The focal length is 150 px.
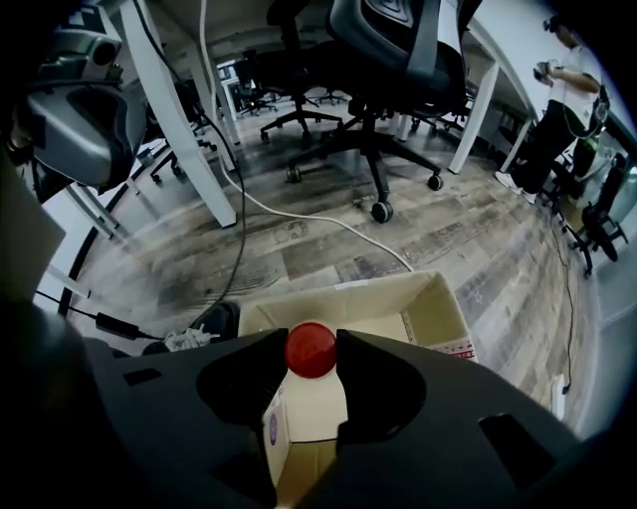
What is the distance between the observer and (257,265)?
1.300ft

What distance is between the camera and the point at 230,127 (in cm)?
93.1

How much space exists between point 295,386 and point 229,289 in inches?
10.98

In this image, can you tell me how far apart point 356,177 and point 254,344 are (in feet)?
2.230

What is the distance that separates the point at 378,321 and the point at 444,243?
1.137 feet

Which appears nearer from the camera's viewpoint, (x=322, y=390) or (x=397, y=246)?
(x=322, y=390)

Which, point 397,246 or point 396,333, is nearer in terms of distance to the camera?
point 396,333

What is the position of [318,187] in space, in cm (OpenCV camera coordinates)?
(0.9, -26.6, 56.4)

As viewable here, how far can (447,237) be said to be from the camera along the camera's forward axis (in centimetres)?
40.8

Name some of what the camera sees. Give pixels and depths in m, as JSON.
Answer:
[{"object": "red cap", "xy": [311, 348], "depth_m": 0.087}]

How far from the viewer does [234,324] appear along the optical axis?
292 mm

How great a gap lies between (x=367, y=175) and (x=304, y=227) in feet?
1.318

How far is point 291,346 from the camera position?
88 millimetres

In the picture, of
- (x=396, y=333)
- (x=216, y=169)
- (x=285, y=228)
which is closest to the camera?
(x=396, y=333)

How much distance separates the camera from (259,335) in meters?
0.080

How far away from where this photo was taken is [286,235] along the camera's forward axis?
44.6 centimetres

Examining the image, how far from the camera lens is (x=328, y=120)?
1.211 metres

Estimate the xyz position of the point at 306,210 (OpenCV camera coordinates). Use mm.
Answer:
(-32, -151, 498)
